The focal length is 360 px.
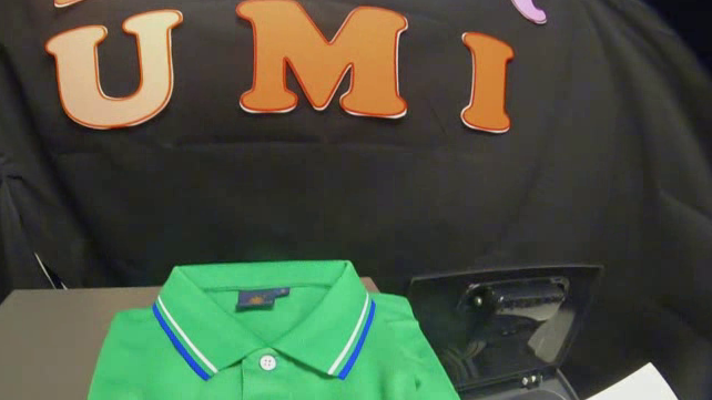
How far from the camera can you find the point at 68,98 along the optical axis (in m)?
0.646

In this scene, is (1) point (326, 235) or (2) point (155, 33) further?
(1) point (326, 235)

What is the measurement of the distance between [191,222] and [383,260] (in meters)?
0.528

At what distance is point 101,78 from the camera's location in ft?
2.164

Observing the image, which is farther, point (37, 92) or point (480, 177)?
point (480, 177)

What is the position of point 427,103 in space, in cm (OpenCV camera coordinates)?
(19.3, -28.3, 88.9)

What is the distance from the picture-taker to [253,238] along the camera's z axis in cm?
89.3

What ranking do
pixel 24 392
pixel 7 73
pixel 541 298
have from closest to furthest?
pixel 24 392 < pixel 541 298 < pixel 7 73

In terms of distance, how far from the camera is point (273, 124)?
0.811m

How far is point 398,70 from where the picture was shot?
33.23 inches

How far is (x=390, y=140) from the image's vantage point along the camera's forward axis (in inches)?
35.27

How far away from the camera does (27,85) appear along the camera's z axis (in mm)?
595

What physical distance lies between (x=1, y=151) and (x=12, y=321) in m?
0.678

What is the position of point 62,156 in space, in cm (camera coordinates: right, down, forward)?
(-69.6, -17.4, 69.0)

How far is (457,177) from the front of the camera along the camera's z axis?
3.201 ft

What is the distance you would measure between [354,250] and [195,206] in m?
0.433

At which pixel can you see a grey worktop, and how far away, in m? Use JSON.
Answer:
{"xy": [13, 379], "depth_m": 0.191}

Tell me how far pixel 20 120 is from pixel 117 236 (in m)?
0.473
